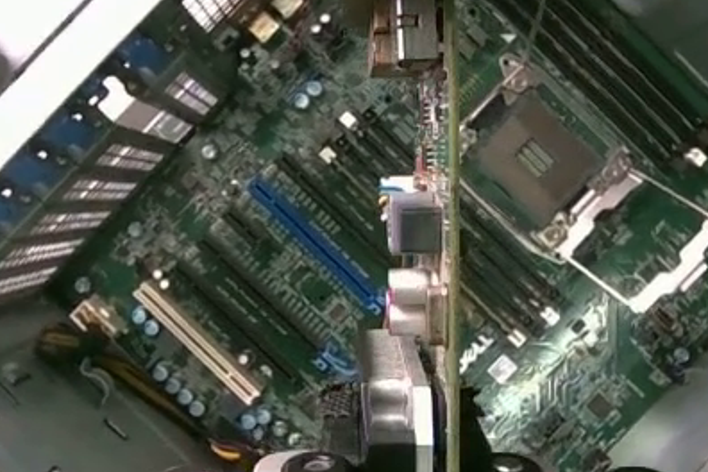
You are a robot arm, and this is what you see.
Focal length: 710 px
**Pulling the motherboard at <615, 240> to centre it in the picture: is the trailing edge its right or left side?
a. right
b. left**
a. right

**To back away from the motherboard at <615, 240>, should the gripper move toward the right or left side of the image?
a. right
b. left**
b. left

